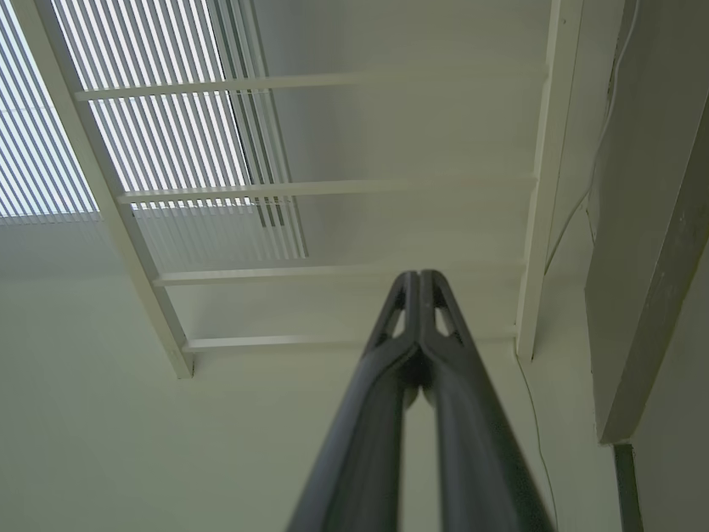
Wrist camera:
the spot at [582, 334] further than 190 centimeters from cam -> No.
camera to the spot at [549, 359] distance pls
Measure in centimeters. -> Depth: 97.4 centimeters.
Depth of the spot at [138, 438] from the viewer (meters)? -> 1.102 meters.
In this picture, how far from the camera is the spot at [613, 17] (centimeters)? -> 73.3 centimeters.
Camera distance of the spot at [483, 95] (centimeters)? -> About 89.7 centimeters.
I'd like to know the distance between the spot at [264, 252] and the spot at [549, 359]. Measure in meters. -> Estimated: 0.792 meters.
